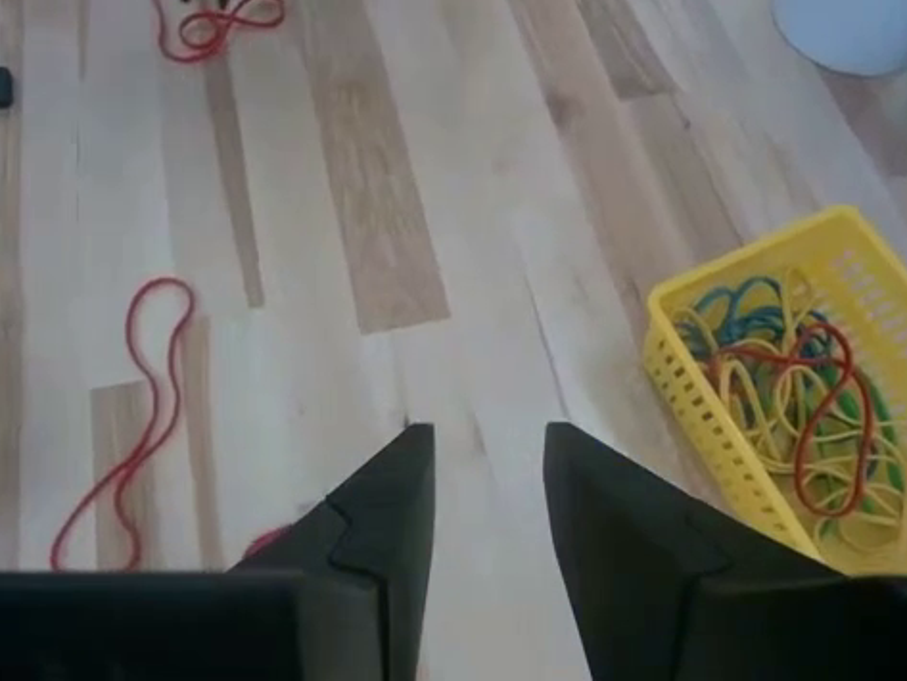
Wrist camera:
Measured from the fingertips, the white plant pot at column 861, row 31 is 399 millimetres away.
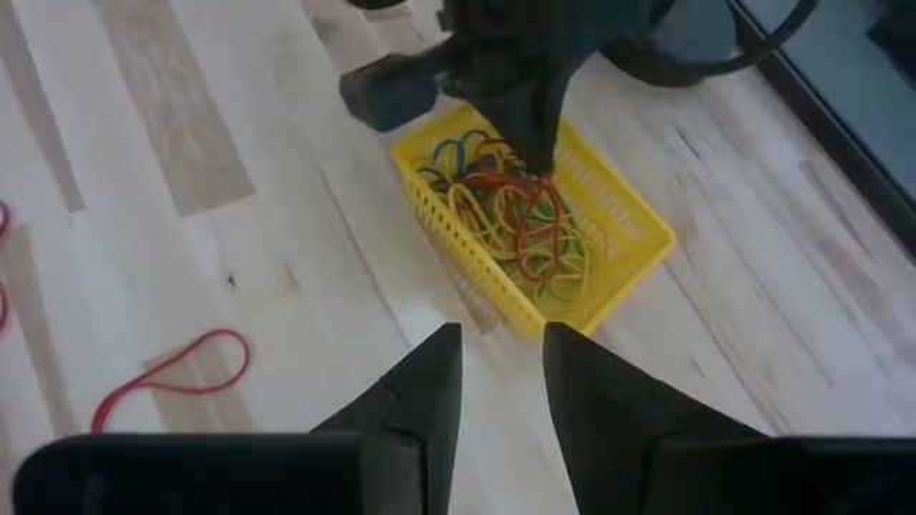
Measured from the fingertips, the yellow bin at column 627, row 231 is 227 millimetres away.
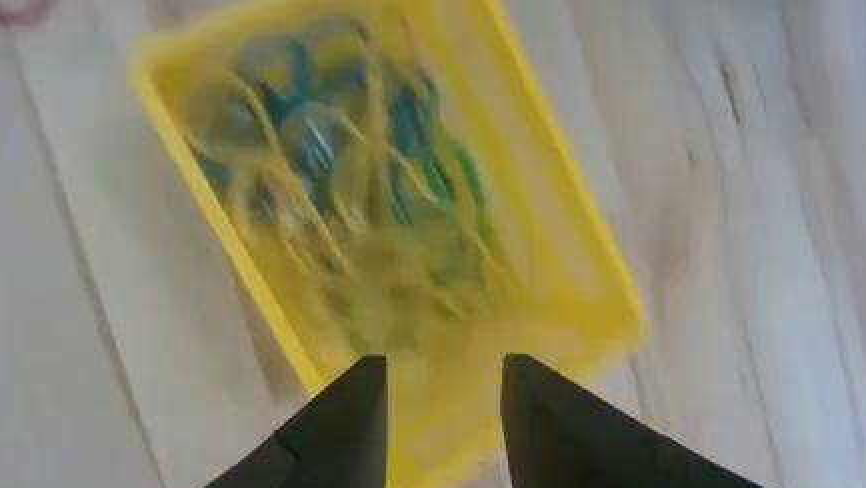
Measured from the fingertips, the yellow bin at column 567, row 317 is 146 millimetres away.
